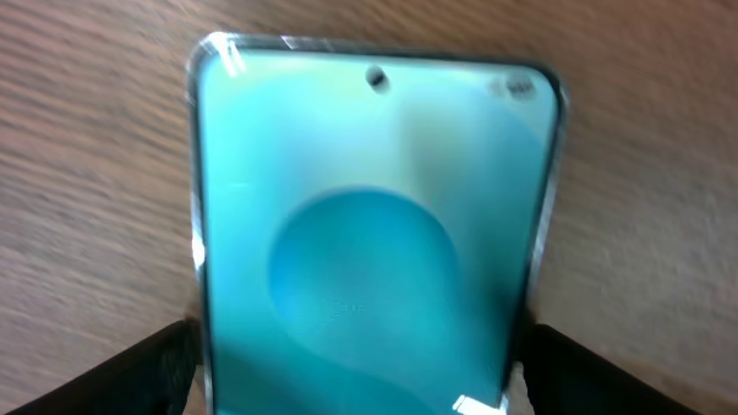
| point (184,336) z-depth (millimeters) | 89 |
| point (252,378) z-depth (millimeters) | 95 |
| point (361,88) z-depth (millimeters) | 77 |
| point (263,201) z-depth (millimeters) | 83 |
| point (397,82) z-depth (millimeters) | 77 |
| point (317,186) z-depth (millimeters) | 82 |
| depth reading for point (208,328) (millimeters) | 95 |
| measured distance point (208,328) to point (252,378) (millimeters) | 16 |
